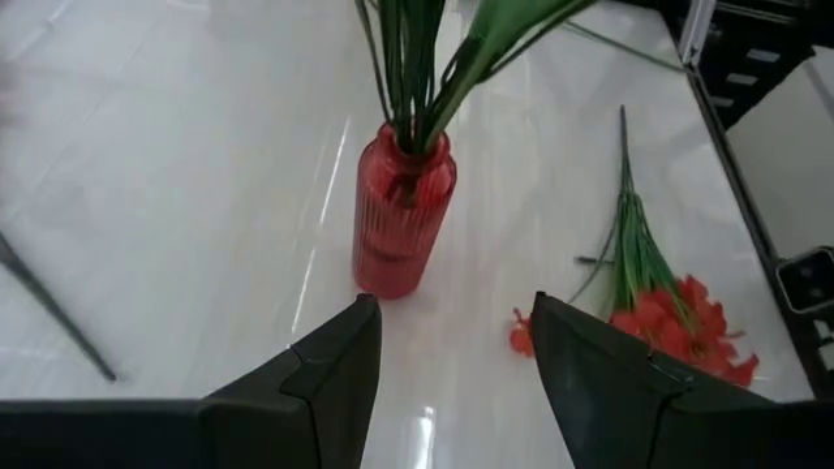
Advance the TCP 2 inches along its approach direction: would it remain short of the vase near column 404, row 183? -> yes
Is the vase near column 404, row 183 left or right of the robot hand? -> left
